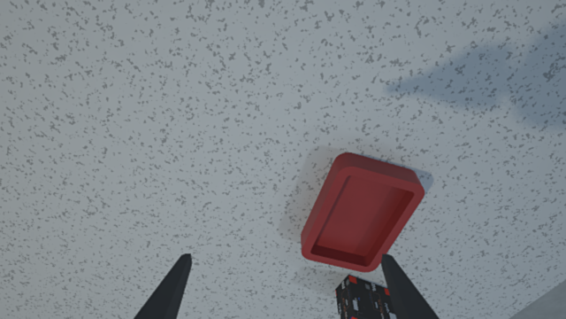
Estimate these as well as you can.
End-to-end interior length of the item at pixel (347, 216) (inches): 3.3
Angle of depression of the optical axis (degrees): 58
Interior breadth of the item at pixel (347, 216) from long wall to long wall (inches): 2.1
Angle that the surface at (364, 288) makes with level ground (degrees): 90
